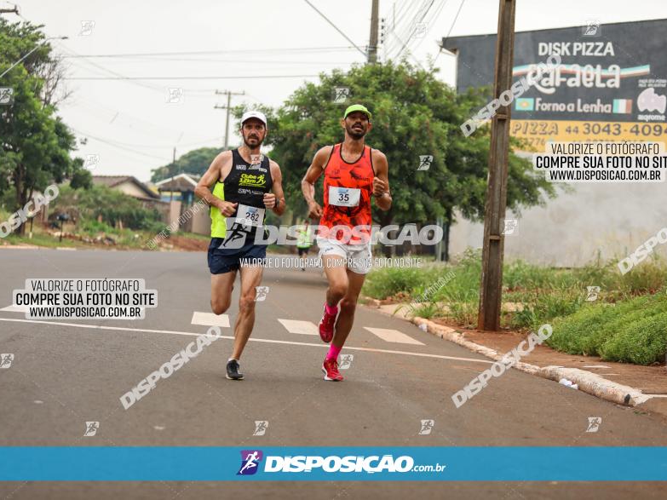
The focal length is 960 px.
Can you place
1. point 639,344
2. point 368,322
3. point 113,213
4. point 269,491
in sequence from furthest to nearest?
1. point 113,213
2. point 368,322
3. point 639,344
4. point 269,491

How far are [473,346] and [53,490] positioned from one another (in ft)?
29.7

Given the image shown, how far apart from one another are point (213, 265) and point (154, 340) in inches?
114

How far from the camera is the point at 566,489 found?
5.17 metres

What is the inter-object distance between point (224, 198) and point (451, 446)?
335cm

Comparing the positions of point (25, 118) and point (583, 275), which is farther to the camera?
point (25, 118)

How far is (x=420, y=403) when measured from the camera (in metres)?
7.57

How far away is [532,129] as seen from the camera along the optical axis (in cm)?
4134

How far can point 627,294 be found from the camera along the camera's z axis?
1512cm

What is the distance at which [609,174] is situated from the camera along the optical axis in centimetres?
3714

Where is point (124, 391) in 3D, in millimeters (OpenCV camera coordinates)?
(-1566, 1061, 7211)

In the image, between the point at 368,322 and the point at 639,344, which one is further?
the point at 368,322

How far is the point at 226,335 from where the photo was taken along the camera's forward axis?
12104 millimetres

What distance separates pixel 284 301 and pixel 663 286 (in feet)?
25.9

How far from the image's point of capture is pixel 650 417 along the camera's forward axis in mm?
7813

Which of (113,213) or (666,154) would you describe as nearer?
(666,154)

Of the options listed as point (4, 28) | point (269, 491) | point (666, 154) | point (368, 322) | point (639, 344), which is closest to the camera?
point (269, 491)

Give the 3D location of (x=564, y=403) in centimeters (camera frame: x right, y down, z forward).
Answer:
(199, 132, 827)

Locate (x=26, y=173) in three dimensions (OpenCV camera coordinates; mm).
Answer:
(-15502, -3876, 48618)

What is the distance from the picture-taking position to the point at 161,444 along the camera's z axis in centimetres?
564

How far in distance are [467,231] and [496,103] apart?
29015 millimetres

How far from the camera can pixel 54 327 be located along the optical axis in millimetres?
11463

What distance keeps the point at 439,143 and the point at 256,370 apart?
1762cm
